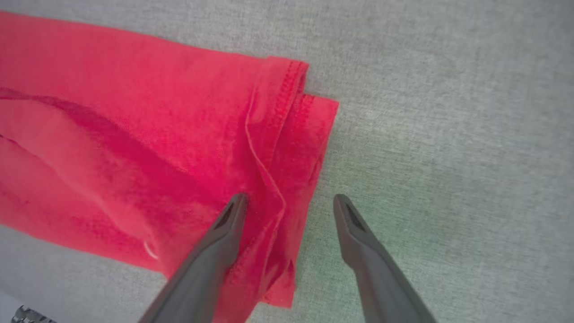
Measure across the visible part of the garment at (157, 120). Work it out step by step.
True size: about 13.6 cm
Edge pixels: (133, 264), (171, 42)
Size in pixels = sqrt((171 - 133)^2 + (264 - 42)^2) = 225 px
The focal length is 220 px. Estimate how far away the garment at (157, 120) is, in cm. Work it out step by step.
Depth = focal length * true size / size in pixels = 220 * 13.6 / 225 = 13.3 cm
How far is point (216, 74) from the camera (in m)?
0.121
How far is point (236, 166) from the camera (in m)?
0.120
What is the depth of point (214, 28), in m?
0.127
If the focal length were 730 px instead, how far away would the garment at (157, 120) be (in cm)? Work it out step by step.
Depth = focal length * true size / size in pixels = 730 * 13.6 / 225 = 44.1 cm
